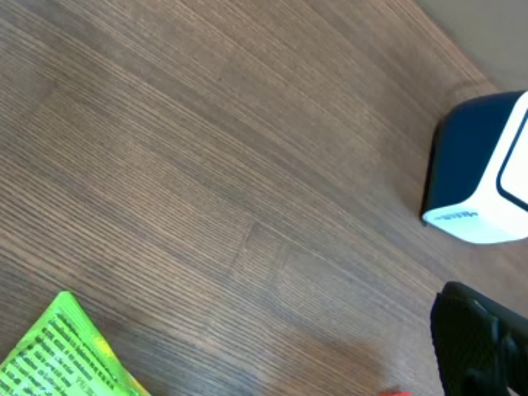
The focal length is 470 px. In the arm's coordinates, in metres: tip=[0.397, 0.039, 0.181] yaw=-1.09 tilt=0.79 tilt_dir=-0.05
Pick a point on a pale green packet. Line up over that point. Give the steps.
Pale green packet: at (61, 367)
Spot straight below the gripper: (39, 263)
Offset right in the image ~ 0.009 m
Offset up in the image ~ -0.048 m
Image right, in the arm's axes = (cos(yaw), sin(yaw)) = (cos(-1.09), sin(-1.09)) = (0.462, -0.887)
Image up, in the arm's axes = (-sin(yaw), cos(yaw)) = (0.887, 0.462)
Move = offset right * image right + offset up * image up = 0.009 * (0.462, -0.887) + (-0.048) * (0.887, 0.462) = (-0.038, -0.030) m
Goal = tip + move = (0.397, 0.039) + (-0.038, -0.030) = (0.359, 0.009) m
Distance to move = sqrt((-0.038)**2 + (-0.030)**2) = 0.048 m
Lined up before the move (within 0.02 m)? 0.048 >= 0.02, so no
